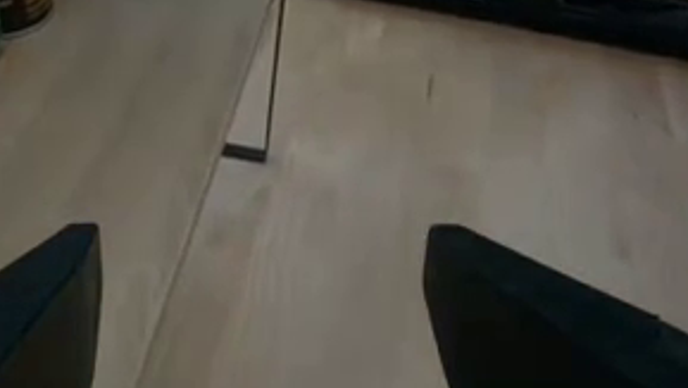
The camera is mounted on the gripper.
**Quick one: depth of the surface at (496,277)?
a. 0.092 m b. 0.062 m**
a.

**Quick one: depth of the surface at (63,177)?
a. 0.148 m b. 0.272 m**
b.

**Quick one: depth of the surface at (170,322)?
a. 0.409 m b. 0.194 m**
a.

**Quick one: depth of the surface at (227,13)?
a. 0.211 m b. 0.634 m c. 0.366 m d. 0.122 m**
c.

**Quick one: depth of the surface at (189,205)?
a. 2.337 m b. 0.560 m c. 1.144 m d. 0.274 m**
d.

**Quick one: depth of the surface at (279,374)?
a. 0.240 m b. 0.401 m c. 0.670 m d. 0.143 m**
b.

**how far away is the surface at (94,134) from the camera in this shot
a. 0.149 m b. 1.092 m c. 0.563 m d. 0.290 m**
d.

